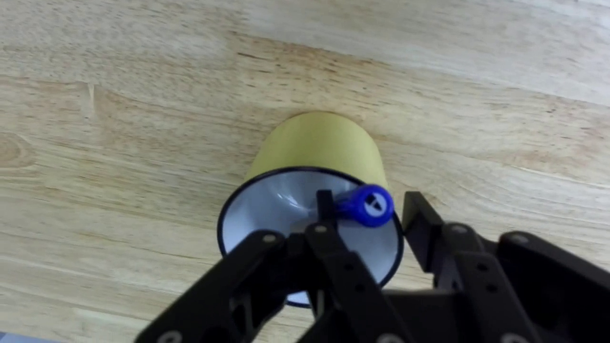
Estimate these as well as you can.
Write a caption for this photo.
A black gripper holds a blue pen-like object at the mouth of a yellow mug on a wooden surface.
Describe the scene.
A black robotic gripper reaches in from the bottom of the view over a light wooden surface. Near its jaws is a yellow mug with a pale interior and a dark rim, seen at an angle. A blue, pen-like object is at the mug's opening, with its round end facing the camera.
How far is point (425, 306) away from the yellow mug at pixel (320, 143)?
10.7 cm
